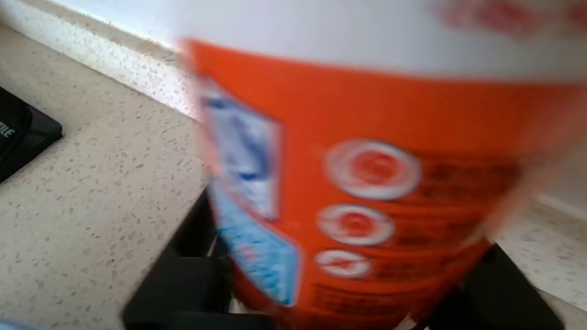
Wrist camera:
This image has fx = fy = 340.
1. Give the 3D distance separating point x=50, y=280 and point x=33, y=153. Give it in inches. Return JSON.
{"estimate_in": 4}
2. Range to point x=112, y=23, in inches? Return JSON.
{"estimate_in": 9}
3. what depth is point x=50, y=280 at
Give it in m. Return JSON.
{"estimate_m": 0.17}
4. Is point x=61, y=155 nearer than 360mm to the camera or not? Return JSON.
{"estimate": true}
